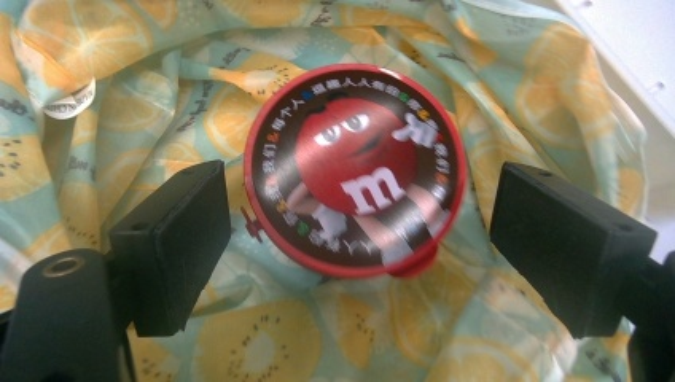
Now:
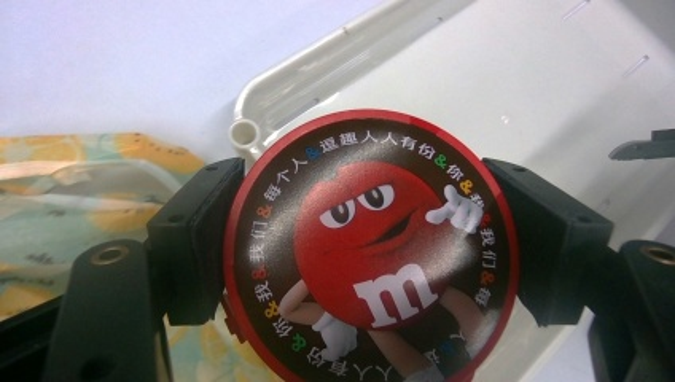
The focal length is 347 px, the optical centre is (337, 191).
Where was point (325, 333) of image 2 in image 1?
moved
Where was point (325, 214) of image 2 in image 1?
moved
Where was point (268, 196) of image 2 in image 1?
moved
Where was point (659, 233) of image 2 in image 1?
out of view
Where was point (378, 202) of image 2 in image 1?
moved
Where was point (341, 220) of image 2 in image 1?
moved
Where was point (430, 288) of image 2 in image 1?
moved
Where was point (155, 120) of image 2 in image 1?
out of view
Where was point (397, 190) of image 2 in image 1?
moved
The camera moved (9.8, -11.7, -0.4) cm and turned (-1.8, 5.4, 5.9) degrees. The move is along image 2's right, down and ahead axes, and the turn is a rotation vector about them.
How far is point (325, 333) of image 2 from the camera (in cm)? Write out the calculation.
Match in image 1: it moved, so can't triangulate
Estimated depth ~ 7.9 cm
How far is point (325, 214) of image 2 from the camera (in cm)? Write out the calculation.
Match in image 1: it moved, so can't triangulate
Estimated depth ~ 8.3 cm
